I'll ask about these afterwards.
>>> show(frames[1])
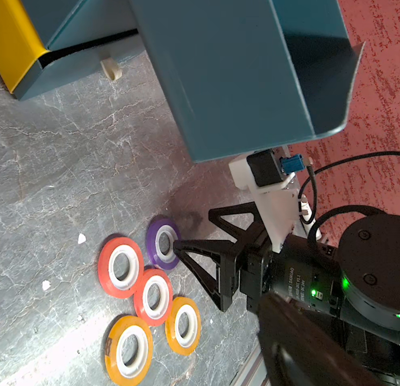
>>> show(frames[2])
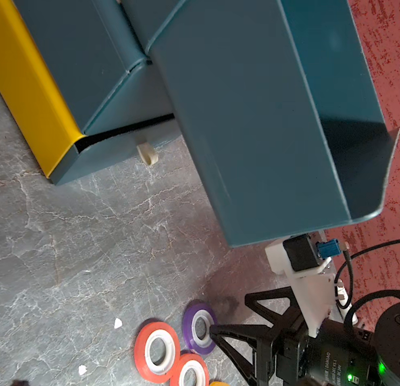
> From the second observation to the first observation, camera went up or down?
Down.
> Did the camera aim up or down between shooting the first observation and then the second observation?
Up.
